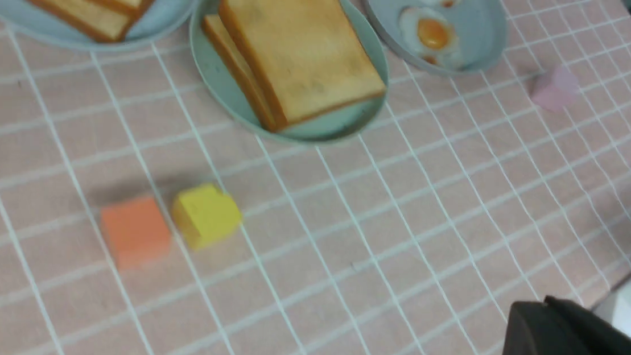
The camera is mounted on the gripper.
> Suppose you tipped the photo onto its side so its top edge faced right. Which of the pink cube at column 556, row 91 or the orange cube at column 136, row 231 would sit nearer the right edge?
The pink cube
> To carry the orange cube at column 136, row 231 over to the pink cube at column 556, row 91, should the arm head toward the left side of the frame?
No
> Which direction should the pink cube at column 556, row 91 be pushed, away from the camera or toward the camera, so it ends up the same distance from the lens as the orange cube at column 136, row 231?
Toward the camera
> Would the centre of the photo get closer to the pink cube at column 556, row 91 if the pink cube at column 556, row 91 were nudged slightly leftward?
Yes
